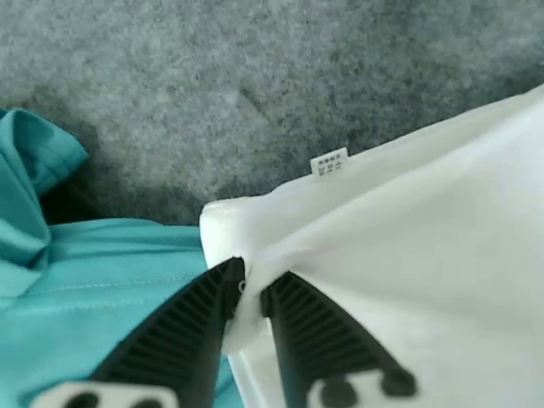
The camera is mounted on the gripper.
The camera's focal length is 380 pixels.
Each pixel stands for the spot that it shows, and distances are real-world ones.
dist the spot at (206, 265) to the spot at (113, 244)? 3.5 centimeters
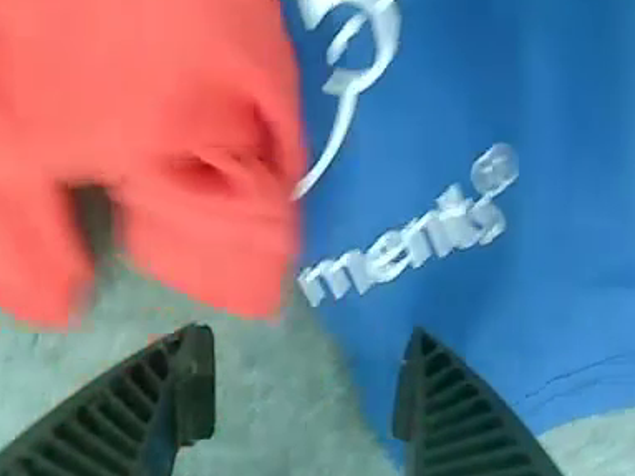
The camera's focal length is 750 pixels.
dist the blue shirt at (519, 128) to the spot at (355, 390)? 10.8 centimeters
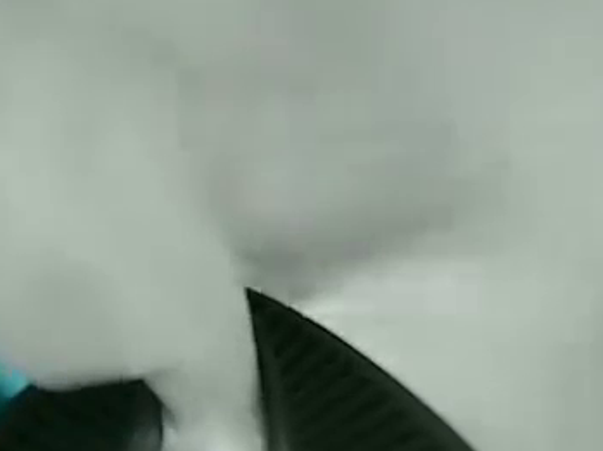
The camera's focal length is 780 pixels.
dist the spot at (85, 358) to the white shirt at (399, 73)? 7.7 centimeters
